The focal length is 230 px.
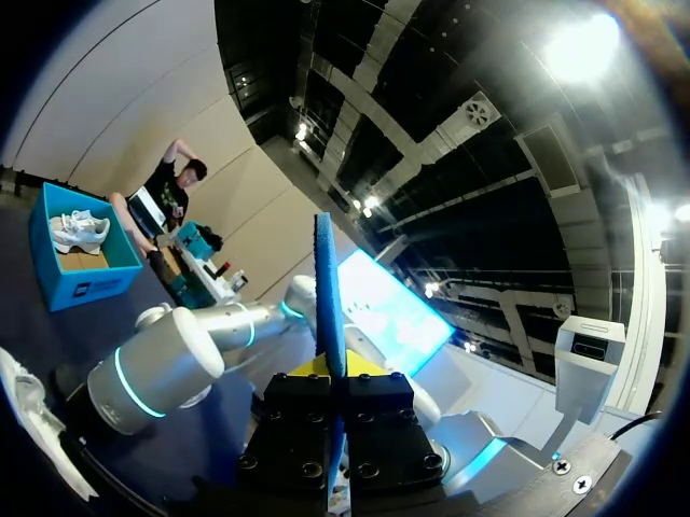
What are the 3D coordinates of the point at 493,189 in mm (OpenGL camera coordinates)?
(2584, 1285, -3154)

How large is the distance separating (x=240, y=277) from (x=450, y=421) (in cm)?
189.3

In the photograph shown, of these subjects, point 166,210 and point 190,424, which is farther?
point 166,210

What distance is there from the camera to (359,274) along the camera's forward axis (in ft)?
5.93

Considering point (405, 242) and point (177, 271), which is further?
point (405, 242)

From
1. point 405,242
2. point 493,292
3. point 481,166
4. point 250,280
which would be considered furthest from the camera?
point 405,242

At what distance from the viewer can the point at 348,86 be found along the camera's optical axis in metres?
3.56

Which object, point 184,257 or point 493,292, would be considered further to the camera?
point 493,292

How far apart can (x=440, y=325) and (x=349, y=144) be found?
4942 mm

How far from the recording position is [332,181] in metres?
6.67

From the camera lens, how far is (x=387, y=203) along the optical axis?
18.951ft

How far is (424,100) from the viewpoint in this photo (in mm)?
2834

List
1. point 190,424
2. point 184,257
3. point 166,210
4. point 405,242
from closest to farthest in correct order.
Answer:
point 190,424 < point 166,210 < point 184,257 < point 405,242

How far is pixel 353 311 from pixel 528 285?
4.40 m

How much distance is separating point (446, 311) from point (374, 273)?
5.76 m

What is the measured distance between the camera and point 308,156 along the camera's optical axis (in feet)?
21.24

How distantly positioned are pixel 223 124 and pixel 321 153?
4.50m

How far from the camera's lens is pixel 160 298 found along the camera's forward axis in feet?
2.36

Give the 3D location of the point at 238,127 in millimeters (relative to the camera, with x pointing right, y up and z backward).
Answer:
(-1198, 1569, -2089)

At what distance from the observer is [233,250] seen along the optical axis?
7.074 ft

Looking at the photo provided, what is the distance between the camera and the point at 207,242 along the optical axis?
1664mm

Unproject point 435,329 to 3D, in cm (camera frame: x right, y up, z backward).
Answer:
(63.7, -45.2, -144.4)

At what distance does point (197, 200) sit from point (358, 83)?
11.760 ft
